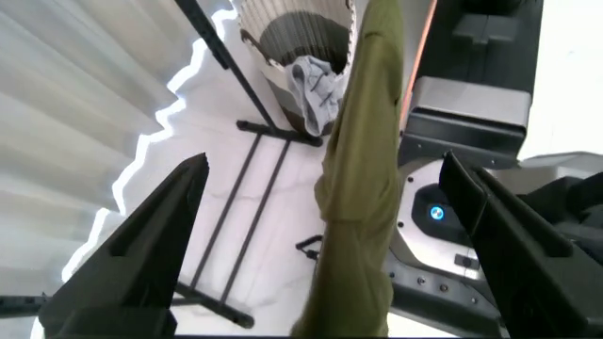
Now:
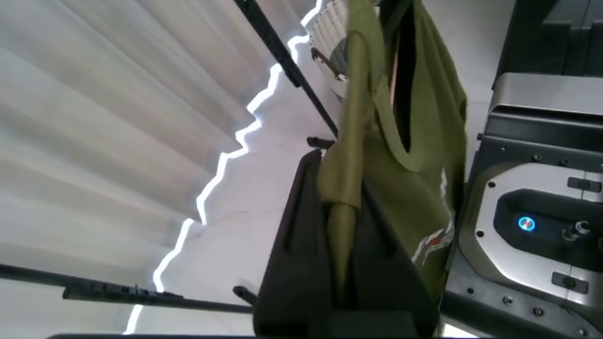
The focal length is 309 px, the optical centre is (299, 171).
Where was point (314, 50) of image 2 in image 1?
[243, 31]
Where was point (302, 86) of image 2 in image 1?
[231, 67]
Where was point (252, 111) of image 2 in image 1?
[175, 90]
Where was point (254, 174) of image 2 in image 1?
[180, 159]
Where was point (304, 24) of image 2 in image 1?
[231, 0]
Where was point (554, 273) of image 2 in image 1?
[456, 255]
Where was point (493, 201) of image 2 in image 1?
[411, 194]
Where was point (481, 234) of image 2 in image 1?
[402, 225]
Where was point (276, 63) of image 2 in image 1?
[200, 39]
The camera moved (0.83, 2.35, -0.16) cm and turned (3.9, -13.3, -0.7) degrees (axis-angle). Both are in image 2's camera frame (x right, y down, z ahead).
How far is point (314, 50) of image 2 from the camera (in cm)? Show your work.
Same point in image 1: (243, 31)
Lens distortion: small
Without the rotation = (243, 31) rotated by (-3.9, 13.3, 0.7) degrees = (317, 57)
Parallax in y = 57 − 50 = 7 px, too small to triangulate
Estimated depth ≈ 93.0 cm
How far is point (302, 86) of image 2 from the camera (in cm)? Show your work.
Same point in image 1: (231, 67)
Lens distortion: small
Without the rotation = (231, 67) rotated by (-3.9, 13.3, 0.7) degrees = (306, 92)
Parallax in y = 92 − 86 = 6 px, too small to triangulate
Estimated depth ≈ 97.9 cm
